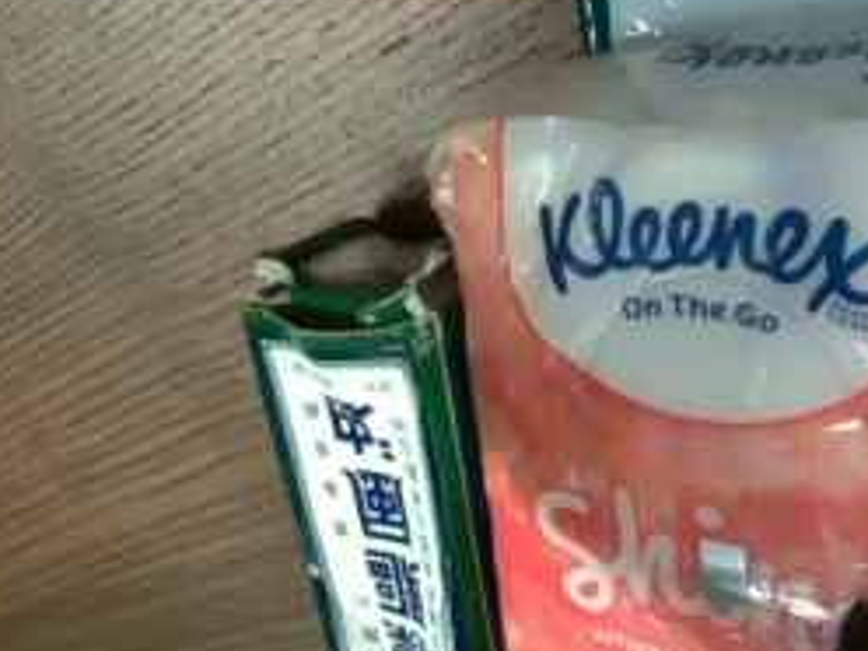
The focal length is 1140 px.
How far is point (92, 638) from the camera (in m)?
0.224
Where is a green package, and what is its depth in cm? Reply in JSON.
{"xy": [355, 306], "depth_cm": 12.7}
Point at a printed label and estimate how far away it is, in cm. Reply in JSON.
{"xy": [729, 257], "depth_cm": 9.1}
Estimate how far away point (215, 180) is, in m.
0.168
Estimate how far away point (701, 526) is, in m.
0.099
